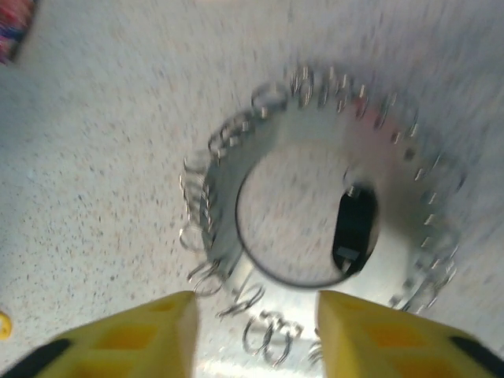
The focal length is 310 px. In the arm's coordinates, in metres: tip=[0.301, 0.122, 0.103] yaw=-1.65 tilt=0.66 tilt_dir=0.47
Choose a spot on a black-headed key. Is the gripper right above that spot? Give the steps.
Black-headed key: at (351, 229)
Going straight down, the gripper lands at: (318, 265)
Gap right in the image: about 0.019 m
Gap up in the image: about 0.021 m
Image right, in the arm's axes = (cos(yaw), sin(yaw)) = (cos(-1.65), sin(-1.65)) = (-0.079, -0.997)
Image up, in the arm's axes = (-sin(yaw), cos(yaw)) = (0.997, -0.079)
Move = gap right * image right + gap up * image up = 0.019 * (-0.079, -0.997) + 0.021 * (0.997, -0.079) = (0.019, -0.021) m
Goal = tip + move = (0.301, 0.122) + (0.019, -0.021) = (0.320, 0.101) m
Distance to move = sqrt(0.019^2 + (-0.021)^2) = 0.028 m
Lined up (within 0.02 m)? 0.028 >= 0.02, so no
